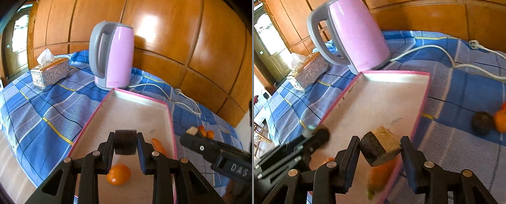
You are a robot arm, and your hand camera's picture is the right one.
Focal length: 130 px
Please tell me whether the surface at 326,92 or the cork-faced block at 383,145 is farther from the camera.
surface at 326,92
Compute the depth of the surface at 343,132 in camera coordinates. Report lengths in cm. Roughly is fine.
26
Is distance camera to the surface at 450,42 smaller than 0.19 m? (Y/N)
N
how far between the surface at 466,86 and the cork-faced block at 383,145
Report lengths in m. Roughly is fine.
0.23
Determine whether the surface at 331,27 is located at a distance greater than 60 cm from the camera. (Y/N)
N
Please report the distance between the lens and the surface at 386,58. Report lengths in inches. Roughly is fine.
15
